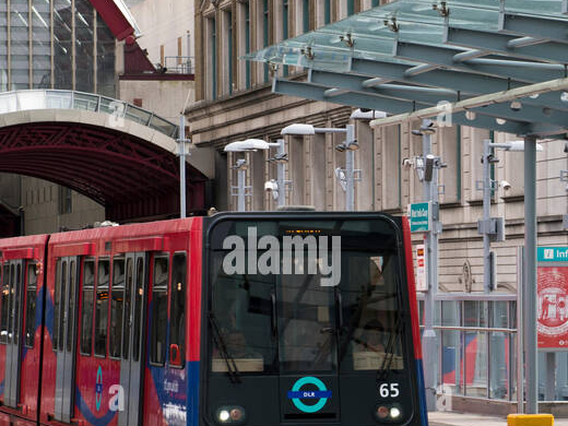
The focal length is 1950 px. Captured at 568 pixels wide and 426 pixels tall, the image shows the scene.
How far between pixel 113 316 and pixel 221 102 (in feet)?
142

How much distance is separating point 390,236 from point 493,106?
5.94 meters

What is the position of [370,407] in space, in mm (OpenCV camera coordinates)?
(784, 1759, 17499)

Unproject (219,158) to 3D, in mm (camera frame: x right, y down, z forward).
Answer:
(-2122, -1760, 63658)

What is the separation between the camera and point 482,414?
83.9ft

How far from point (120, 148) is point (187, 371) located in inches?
1825

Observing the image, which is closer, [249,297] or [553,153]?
[249,297]

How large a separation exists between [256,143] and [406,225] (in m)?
25.5

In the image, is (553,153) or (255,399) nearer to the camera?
(255,399)

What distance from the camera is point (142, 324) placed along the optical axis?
61.4ft

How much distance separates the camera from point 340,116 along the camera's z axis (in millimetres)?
51875

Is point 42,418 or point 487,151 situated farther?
point 487,151

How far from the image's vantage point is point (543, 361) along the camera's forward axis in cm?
2627

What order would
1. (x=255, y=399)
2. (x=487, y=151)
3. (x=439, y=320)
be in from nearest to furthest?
(x=255, y=399)
(x=439, y=320)
(x=487, y=151)

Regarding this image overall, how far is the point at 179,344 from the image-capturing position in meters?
17.4

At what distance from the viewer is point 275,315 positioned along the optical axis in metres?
17.3

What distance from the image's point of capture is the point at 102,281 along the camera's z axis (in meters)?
20.5

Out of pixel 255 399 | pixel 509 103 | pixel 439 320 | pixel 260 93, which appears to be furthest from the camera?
pixel 260 93

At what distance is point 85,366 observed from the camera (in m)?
20.9

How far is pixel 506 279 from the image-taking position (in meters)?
44.5

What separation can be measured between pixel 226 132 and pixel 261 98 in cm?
395

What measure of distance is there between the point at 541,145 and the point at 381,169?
9.05 m

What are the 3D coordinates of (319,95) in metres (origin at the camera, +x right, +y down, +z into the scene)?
(0.45, -1.49, 24.90)
